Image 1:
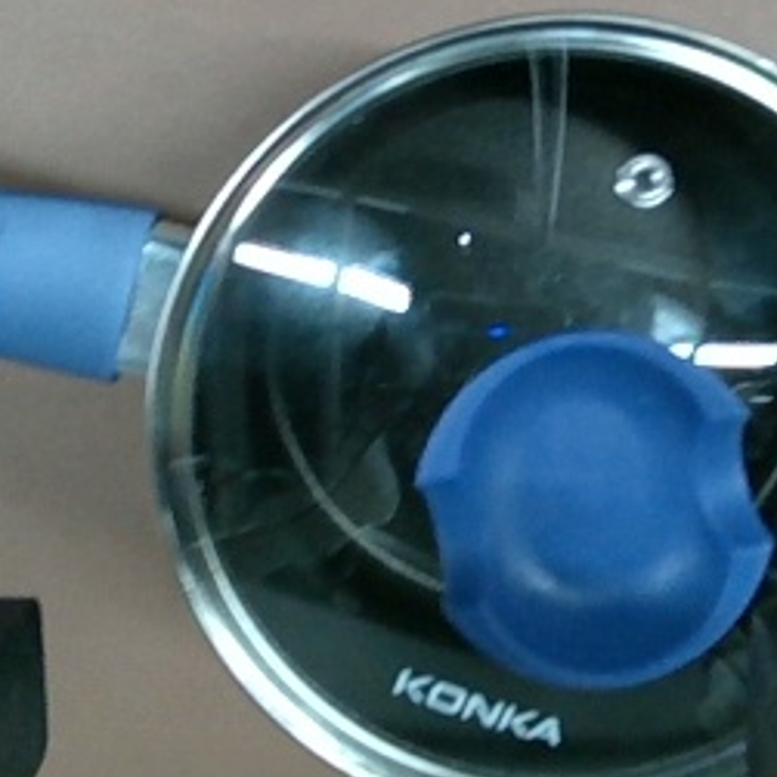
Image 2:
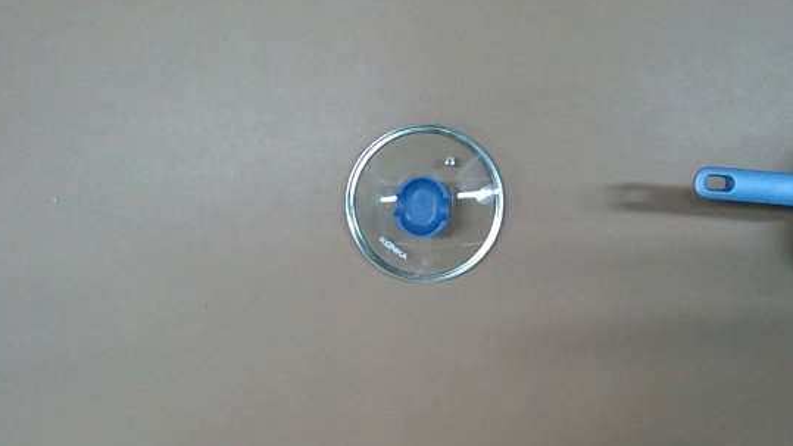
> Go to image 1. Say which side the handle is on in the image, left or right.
left
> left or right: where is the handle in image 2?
right
